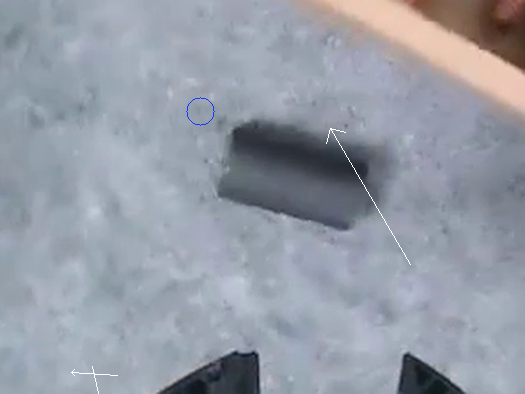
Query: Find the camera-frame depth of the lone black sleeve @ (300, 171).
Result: 19.1 centimeters
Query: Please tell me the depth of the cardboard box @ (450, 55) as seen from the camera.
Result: 13.2 centimeters
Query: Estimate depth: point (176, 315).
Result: 21.2 centimeters
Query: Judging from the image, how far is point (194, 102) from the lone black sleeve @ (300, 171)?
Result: 3.2 centimeters
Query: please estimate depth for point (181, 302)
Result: 21.1 centimeters
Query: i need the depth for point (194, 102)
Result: 19.9 centimeters
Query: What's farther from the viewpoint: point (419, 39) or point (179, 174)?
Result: Point (179, 174)
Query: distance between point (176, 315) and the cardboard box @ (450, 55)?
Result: 11.0 centimeters
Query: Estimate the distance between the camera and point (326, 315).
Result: 21.3 centimeters
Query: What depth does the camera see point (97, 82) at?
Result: 19.7 centimeters
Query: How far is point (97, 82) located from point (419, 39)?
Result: 9.3 centimeters
